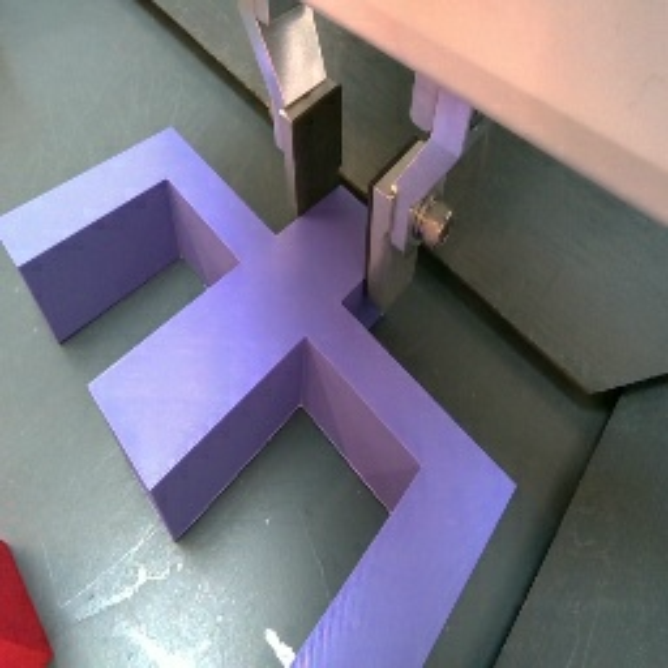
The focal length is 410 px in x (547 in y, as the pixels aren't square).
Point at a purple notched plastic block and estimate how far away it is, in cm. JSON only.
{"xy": [275, 332], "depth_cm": 12.3}
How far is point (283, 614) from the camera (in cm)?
11.5
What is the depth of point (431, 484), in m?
0.104
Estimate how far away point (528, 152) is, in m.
0.158
